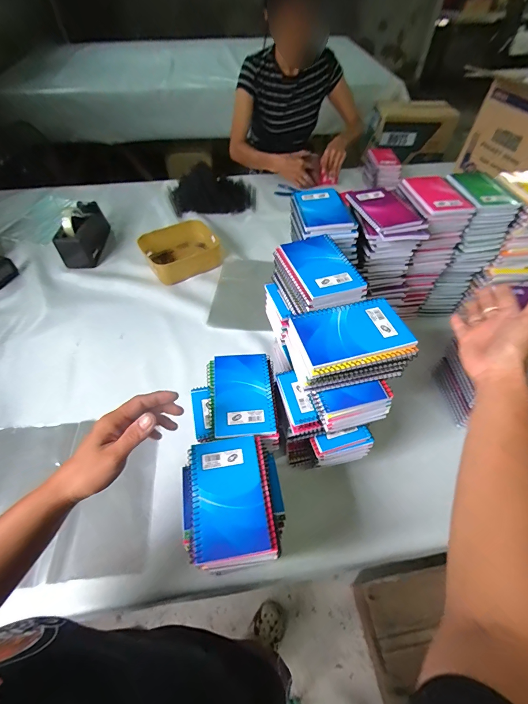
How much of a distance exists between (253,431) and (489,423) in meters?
0.263

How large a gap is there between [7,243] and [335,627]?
1555 millimetres

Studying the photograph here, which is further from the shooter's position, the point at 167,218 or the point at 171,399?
the point at 167,218

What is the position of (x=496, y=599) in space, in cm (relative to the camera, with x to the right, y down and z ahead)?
(16.1, 17.1, 22.7)

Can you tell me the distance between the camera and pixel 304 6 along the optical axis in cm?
106.7

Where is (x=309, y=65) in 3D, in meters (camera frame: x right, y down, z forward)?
(0.160, -1.014, 1.161)

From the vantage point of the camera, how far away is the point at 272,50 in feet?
3.614

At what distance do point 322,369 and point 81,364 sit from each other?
0.570m

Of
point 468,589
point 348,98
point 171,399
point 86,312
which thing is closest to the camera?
point 468,589

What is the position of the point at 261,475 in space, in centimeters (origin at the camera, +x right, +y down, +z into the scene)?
(-0.2, 15.1, 40.0)

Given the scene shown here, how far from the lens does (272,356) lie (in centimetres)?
73.6

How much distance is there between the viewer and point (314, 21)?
1.075 meters

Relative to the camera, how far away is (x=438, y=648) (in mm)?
231

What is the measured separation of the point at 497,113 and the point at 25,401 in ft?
5.098

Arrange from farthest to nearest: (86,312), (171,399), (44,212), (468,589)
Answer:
(44,212) → (86,312) → (171,399) → (468,589)

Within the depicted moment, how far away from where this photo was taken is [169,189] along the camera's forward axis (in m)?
1.175

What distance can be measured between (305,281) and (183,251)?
60.7cm

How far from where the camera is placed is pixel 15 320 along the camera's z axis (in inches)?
30.64

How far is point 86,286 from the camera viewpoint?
82.3cm

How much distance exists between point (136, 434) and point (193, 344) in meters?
0.440

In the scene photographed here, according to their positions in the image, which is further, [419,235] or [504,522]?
[419,235]

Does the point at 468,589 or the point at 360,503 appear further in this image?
the point at 360,503

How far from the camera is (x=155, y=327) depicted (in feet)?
2.509
